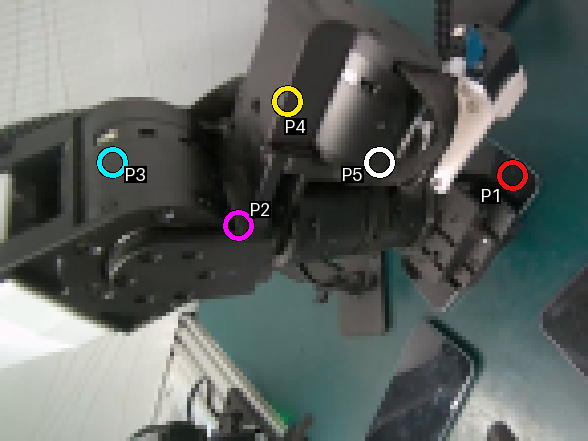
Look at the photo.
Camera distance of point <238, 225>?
It's roughly 167 mm from the lens.
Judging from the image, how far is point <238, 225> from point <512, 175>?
The distance is about 243 mm.
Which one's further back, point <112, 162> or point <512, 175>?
It's point <512, 175>.
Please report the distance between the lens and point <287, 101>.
Maybe 146 mm.
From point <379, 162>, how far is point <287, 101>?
Approximately 47 mm.
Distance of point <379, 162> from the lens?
164 mm from the camera.
